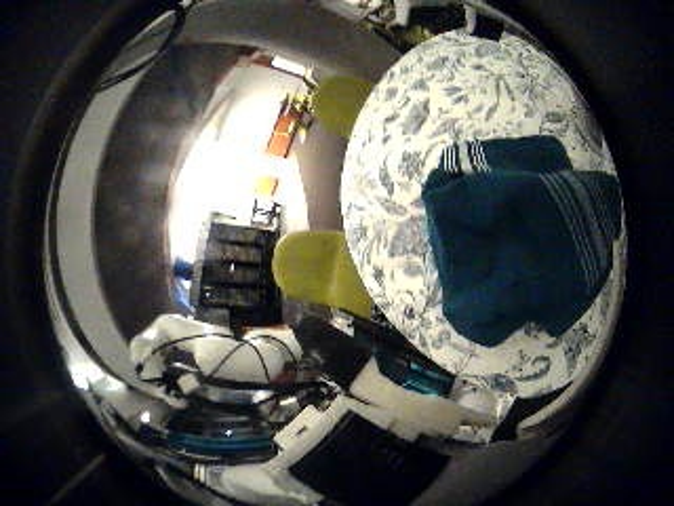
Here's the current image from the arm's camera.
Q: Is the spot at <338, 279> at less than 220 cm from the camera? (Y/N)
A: Y
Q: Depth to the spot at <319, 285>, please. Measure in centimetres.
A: about 101.7 cm
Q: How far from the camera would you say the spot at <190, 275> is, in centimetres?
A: about 284.8 cm
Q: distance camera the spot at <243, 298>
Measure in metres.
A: about 3.236 m
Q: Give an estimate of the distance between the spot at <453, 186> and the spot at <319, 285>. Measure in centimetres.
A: about 94.5 cm
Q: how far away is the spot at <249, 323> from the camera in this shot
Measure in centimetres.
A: about 313.3 cm
